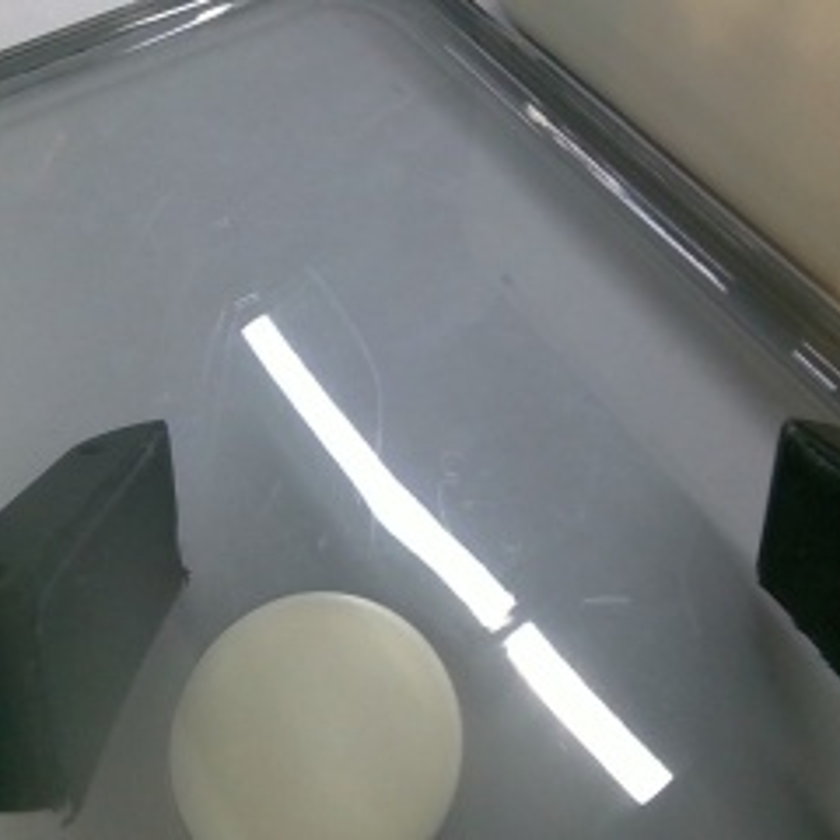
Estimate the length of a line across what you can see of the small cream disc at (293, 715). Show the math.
Physical span ≈ 3.6 cm
Opposite edges: (176, 715), (460, 715)
Span in the image = 460 - 176 = 284 px
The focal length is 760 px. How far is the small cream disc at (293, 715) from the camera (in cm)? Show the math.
Depth = focal length * physical span / span in the image = 760 * 3.6 / 284 = 9.6 cm
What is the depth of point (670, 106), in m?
0.137
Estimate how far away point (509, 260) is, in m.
0.135
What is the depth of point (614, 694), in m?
0.100
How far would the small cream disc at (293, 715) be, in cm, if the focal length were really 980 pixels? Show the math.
Depth = focal length * physical span / span in the image = 980 * 3.6 / 284 = 12.4 cm
